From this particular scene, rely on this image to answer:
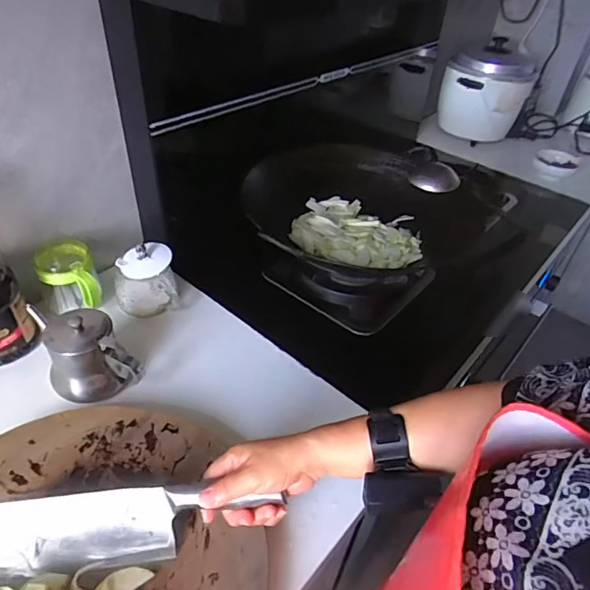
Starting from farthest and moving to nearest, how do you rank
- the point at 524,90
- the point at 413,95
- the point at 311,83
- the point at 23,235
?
the point at 413,95, the point at 524,90, the point at 311,83, the point at 23,235

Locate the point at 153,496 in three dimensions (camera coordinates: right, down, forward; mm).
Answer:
(-139, 197, 448)

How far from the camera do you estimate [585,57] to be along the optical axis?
1.46 metres

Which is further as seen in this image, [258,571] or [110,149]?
[110,149]

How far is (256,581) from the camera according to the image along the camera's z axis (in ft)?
1.46

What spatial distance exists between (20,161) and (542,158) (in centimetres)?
125.9

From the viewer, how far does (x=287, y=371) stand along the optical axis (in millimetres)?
703

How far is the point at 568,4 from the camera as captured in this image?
4.774 ft

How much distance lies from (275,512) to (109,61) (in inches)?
24.80

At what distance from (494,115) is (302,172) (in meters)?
0.72

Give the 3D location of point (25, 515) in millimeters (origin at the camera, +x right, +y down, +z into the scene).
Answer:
(-255, 209, 433)

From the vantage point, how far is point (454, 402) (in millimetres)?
449

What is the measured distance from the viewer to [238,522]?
447 millimetres

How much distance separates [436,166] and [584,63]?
1.01 meters

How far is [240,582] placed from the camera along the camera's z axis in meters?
0.44

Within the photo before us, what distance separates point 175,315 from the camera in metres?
0.77

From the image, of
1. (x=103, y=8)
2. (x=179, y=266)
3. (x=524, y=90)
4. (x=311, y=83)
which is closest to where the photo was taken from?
(x=103, y=8)

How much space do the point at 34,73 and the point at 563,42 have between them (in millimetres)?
1587

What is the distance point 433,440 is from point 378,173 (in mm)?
620

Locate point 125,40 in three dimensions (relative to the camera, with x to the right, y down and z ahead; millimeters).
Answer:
(-227, -341, 612)

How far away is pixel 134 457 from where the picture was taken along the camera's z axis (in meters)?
0.53

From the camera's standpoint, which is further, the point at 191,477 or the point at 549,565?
the point at 191,477

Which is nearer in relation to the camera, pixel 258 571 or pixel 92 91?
pixel 258 571
